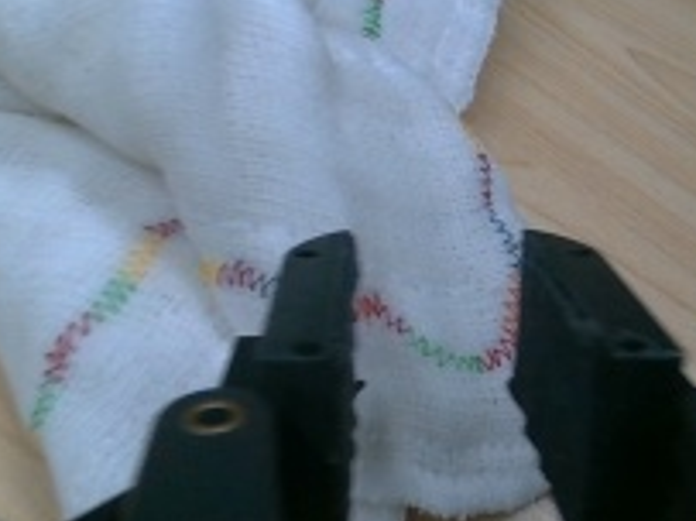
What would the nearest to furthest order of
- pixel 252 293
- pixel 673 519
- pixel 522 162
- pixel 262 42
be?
pixel 673 519, pixel 252 293, pixel 262 42, pixel 522 162

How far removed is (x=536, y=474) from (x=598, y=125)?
0.339ft

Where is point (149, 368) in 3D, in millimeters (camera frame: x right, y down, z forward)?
(-29, 16, 112)

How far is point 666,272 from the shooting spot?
0.176m

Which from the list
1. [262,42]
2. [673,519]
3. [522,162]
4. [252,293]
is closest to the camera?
[673,519]

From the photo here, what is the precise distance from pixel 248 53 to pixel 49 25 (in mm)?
37

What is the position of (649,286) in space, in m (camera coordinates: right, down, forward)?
(0.071, 0.006, 0.173)

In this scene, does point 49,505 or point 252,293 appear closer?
point 252,293

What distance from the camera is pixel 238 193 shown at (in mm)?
131

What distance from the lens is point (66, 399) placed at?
112 mm

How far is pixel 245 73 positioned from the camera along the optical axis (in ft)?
0.443

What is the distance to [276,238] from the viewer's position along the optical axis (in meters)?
0.118

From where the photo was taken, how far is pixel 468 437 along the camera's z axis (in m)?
0.138

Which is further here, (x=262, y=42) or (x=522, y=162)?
(x=522, y=162)

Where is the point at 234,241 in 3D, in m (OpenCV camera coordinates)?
(-0.018, -0.003, 0.120)

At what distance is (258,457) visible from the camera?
63 millimetres

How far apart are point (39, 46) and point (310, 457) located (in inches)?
4.02

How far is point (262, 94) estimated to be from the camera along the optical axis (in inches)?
5.30

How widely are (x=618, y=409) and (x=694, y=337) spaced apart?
108 mm

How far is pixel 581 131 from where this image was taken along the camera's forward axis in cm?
20.0

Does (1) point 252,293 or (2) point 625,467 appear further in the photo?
(1) point 252,293

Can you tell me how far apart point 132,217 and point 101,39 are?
33 millimetres

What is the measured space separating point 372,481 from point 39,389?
2.32 inches
